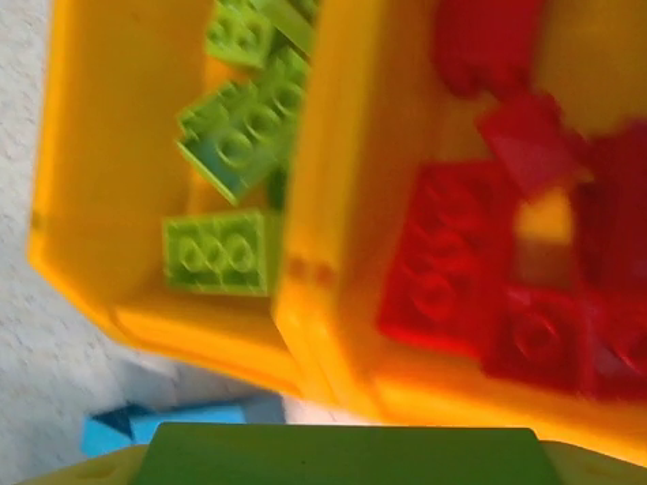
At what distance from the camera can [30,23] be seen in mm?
328

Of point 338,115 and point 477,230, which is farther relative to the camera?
point 477,230

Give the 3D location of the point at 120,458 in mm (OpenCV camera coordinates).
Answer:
(-32, 34, 83)

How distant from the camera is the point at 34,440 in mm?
319

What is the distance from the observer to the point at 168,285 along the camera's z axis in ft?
0.798

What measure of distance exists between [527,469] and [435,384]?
0.102 meters

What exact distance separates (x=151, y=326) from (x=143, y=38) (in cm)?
12.0

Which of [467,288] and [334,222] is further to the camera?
[467,288]

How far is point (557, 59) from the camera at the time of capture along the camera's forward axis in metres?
0.195

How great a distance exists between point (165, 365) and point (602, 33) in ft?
0.800

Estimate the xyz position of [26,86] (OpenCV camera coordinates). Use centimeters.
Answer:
(-17.8, -9.3, 32.9)

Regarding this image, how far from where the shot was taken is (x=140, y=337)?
9.27 inches

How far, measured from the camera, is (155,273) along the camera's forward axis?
0.254 meters

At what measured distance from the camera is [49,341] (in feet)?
1.032

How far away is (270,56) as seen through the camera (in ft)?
0.756

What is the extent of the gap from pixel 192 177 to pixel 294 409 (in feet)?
0.402

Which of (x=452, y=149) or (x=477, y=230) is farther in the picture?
(x=452, y=149)

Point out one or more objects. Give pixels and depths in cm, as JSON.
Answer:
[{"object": "green four-stud lego", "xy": [345, 467], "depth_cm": 7.4}]
